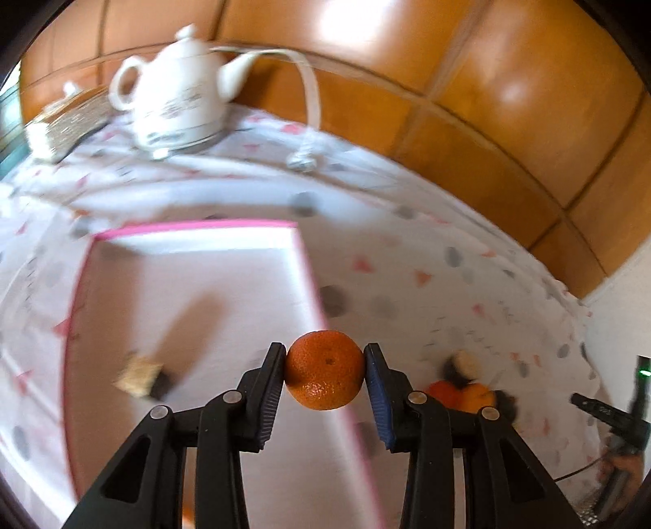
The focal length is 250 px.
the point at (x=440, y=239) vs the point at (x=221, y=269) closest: point at (x=221, y=269)
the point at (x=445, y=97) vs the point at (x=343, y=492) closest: point at (x=343, y=492)
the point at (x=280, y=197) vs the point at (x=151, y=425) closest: point at (x=151, y=425)
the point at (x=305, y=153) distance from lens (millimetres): 291
